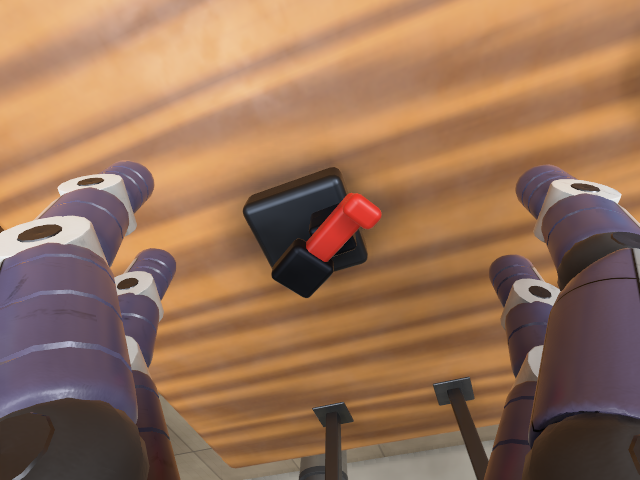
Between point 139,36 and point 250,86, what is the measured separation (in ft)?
0.283

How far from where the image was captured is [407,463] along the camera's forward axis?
6.181ft

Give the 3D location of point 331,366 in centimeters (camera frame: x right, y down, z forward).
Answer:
(1.5, 16.2, 41.3)

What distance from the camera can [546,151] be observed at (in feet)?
0.894

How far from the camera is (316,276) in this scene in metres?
0.233

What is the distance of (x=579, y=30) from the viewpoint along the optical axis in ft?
0.755

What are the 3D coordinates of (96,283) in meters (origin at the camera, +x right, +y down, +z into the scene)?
(-0.062, 0.012, 0.090)

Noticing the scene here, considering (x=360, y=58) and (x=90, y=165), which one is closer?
(x=360, y=58)

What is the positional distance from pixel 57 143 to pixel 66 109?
3.4 cm

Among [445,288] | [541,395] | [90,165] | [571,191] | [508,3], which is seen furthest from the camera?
[445,288]

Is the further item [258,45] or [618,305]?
[258,45]

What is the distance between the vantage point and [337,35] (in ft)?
0.775

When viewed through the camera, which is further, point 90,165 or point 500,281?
point 90,165

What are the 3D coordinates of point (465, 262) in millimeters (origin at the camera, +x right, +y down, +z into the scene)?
(148, 23, 330)

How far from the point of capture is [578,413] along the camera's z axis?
6.2cm

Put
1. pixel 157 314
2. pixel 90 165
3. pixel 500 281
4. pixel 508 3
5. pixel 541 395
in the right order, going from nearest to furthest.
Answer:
pixel 541 395, pixel 157 314, pixel 500 281, pixel 508 3, pixel 90 165

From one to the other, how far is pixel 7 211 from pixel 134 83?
195 millimetres

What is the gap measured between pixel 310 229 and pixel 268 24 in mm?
151

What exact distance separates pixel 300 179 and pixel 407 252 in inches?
5.21

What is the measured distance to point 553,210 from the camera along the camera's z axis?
13.9 centimetres

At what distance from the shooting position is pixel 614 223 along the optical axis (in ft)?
0.364

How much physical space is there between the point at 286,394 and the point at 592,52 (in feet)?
1.559

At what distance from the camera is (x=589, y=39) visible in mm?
233
